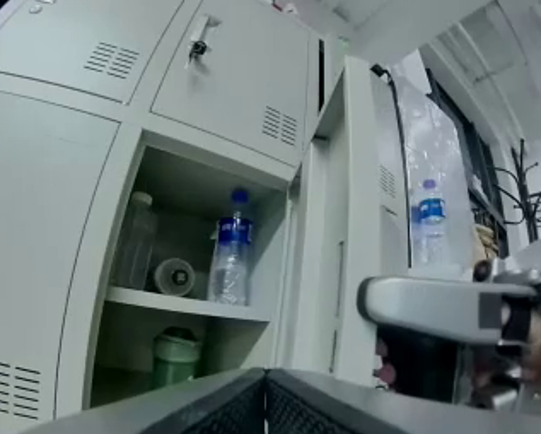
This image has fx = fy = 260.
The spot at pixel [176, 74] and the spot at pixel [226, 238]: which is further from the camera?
the spot at pixel [226, 238]

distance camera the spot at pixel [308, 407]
around 7.3 centimetres

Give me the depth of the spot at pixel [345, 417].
around 6.2 centimetres

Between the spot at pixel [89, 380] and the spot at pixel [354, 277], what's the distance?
around 30.7 centimetres

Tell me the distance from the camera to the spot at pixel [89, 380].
around 22.1 centimetres

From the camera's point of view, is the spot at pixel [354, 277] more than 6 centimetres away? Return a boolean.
true

